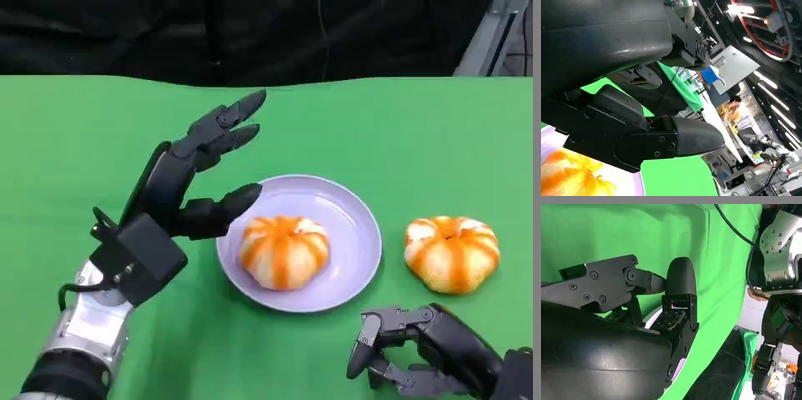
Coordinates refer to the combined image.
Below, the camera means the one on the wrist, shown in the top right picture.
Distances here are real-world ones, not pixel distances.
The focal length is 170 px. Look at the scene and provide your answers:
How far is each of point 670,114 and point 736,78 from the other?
2.018ft

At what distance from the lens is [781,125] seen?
5.512 m

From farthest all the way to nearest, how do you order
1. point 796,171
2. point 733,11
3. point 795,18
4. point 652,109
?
point 733,11 → point 795,18 → point 796,171 → point 652,109

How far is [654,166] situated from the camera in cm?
40.9

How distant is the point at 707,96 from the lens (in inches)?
60.06

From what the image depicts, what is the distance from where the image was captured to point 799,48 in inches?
157.59

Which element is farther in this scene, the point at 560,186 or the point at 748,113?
the point at 748,113

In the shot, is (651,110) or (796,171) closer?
(651,110)

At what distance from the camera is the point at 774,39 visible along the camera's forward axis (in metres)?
4.905

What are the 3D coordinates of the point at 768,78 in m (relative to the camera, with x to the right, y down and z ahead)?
(3.110, -0.625, 5.399)

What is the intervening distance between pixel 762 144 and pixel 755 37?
172.59 inches

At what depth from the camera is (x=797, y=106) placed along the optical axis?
207.79 inches

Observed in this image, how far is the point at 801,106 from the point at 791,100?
32.2 cm

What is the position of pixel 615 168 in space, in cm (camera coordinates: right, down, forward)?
(-10.0, 12.5, 30.6)

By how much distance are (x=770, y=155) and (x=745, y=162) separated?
23.41 inches

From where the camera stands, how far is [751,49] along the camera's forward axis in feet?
18.686

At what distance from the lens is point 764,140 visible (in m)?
2.142

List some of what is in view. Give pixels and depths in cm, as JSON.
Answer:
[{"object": "roll", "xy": [569, 178], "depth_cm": 18.6}]
